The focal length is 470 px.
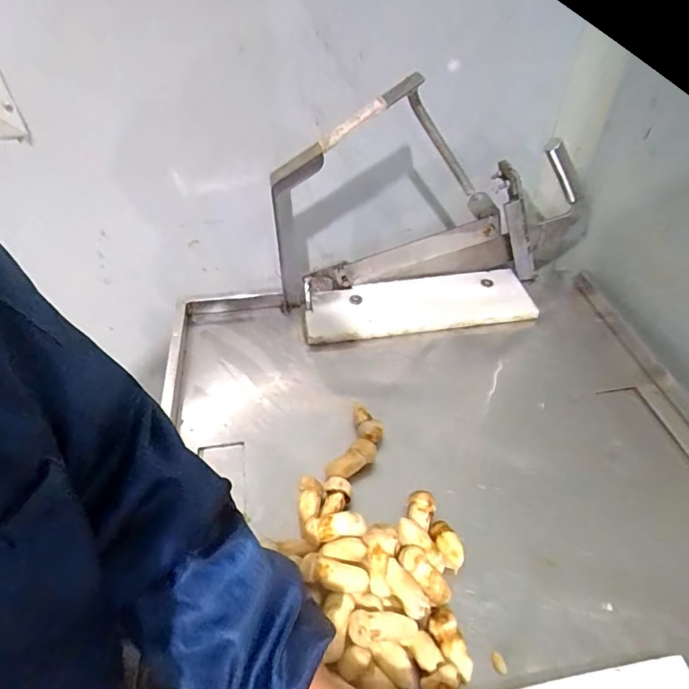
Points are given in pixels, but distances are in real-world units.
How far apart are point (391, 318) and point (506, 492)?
0.884 feet

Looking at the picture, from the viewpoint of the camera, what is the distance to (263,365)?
60.9 centimetres

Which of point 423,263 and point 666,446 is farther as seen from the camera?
point 423,263

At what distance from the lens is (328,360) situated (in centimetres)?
62.2

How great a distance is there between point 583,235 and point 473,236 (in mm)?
170

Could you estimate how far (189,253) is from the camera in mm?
697

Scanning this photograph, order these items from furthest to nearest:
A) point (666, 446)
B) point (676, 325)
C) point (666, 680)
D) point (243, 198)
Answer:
point (243, 198)
point (676, 325)
point (666, 446)
point (666, 680)

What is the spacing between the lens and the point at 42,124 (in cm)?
63.3

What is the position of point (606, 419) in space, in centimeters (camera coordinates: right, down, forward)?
(29.6, 8.5, 53.2)

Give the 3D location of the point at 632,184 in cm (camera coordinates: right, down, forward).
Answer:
(41.4, -23.0, 67.7)

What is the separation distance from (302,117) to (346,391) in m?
0.345

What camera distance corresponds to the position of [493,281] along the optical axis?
686 millimetres

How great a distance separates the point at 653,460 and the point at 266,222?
553 millimetres

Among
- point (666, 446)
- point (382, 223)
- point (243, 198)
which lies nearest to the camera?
point (666, 446)

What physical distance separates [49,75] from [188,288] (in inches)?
13.07

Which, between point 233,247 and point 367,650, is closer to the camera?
point 367,650

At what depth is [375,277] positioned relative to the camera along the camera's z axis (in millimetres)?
690

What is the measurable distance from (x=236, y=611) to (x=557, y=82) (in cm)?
76.7

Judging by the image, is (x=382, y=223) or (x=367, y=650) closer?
(x=367, y=650)

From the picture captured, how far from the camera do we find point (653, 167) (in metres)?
0.639

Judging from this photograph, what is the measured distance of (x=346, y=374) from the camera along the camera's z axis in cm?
60.6

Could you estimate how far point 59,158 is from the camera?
64.6 cm

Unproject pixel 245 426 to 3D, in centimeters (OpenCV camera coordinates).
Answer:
(-11.3, 9.4, 53.9)
